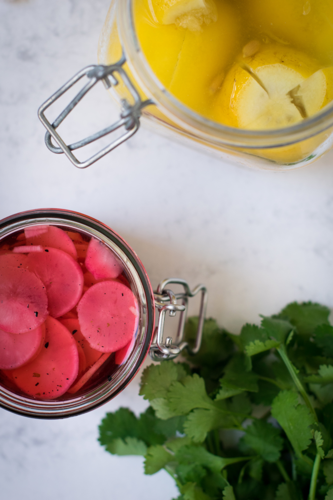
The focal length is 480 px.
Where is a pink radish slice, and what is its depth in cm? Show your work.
Location: (51, 365)
Edge pixels: (34, 397), (67, 329)
Apparent span = √((67 - 34)² + (397 - 329)²) = 76 px
Actual span ≈ 3.4 cm
Depth = focal length × actual span / apparent span = 480 × 3.4 / 76 = 21.5 cm
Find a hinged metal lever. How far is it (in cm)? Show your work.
Location: (124, 114)
Edge pixels: (51, 150), (130, 80)
Apparent span = √((130 - 51)² + (150 - 80)²) = 106 px
Actual span ≈ 4.4 cm
Depth = focal length × actual span / apparent span = 480 × 4.4 / 106 = 19.9 cm
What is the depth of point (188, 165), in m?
0.29
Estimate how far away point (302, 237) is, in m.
0.30
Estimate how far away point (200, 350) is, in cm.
29.7
